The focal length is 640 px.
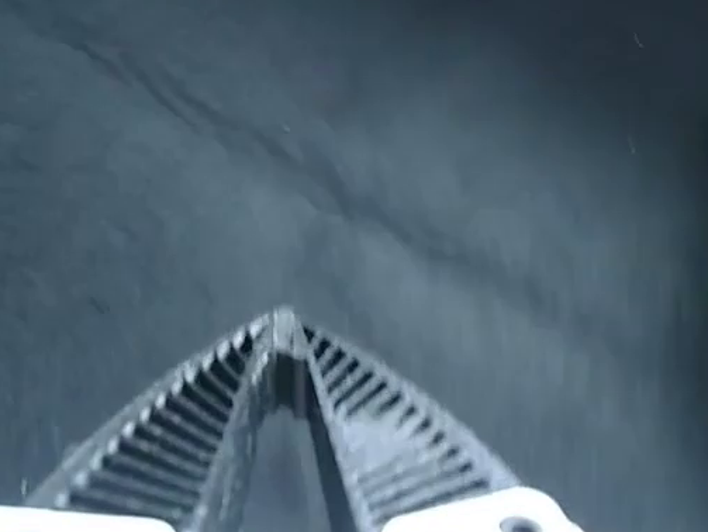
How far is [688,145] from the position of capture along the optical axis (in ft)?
0.94

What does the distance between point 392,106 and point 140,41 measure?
0.332ft

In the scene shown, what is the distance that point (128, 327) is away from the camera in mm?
192

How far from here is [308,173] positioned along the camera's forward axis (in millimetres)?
232

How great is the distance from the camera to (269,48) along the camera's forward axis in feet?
0.84

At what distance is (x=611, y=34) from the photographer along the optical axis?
1.016 ft

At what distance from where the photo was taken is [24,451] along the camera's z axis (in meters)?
0.17

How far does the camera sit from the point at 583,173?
26.3 centimetres

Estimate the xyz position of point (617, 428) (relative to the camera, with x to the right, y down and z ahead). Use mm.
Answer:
(85, 53, 213)

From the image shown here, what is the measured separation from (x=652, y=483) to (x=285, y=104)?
182mm

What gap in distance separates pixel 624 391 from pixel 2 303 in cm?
19.9

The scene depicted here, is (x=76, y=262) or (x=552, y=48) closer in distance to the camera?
(x=76, y=262)

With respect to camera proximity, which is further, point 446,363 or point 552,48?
point 552,48

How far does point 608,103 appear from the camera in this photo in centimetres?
28.6

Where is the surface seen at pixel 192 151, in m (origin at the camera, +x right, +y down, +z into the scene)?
(-0.058, -0.041, 0.225)

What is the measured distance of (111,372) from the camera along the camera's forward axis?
186 mm

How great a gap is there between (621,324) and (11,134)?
0.727ft

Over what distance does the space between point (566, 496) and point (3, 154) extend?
0.682 feet

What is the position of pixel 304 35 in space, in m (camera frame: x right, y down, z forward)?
(-0.021, -0.096, 0.263)

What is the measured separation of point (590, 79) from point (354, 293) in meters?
0.16

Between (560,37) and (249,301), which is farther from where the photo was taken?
(560,37)
